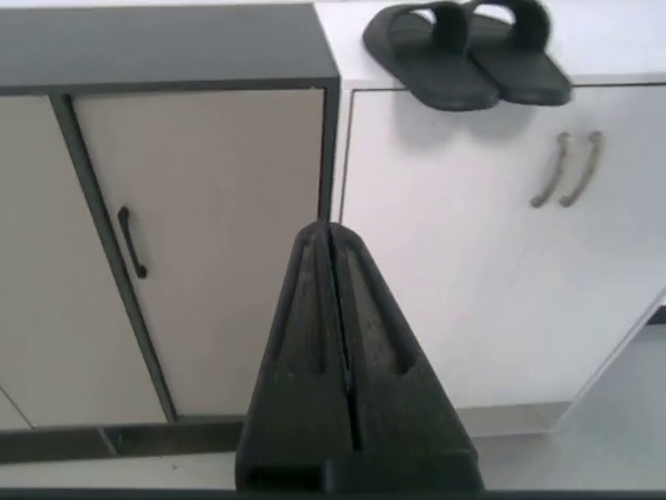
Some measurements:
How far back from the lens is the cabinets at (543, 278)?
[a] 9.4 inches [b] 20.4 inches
[b]
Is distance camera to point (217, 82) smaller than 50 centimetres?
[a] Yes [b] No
[a]
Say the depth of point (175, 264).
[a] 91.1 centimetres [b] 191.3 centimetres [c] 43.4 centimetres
[c]
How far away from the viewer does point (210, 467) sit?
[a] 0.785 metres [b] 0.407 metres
[a]
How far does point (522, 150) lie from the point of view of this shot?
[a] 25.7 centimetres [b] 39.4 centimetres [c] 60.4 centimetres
[b]
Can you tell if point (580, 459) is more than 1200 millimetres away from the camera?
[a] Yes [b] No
[b]
